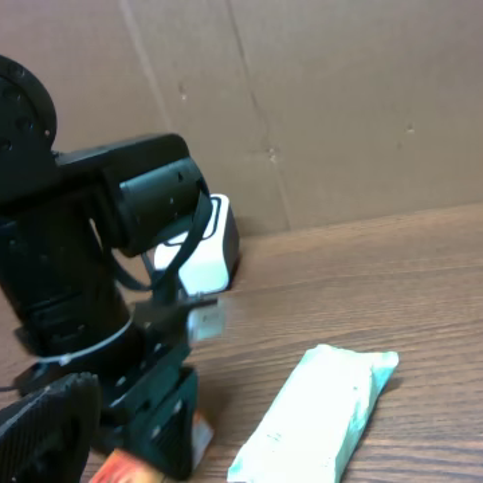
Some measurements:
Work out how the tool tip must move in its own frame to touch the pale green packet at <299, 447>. 3 mm to the left, then 170 mm down, then 130 mm forward
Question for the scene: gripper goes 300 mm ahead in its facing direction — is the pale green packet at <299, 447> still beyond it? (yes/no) no
